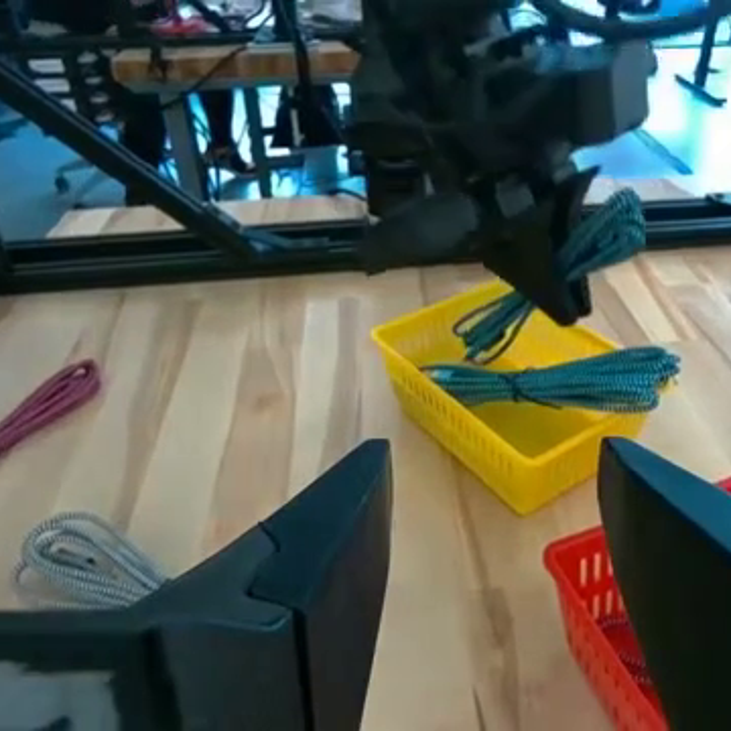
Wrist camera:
Toward which side of the image, left or right, must the red basket at (602,640) move to be horizontally centred? Answer: Left
Going by the picture alone, is the yellow basket at (506,457) up or down from the red basket at (602,640)? One word. Answer: Up
fingertips past the red basket at (602,640) after moving the gripper 2 inches forward? Answer: No
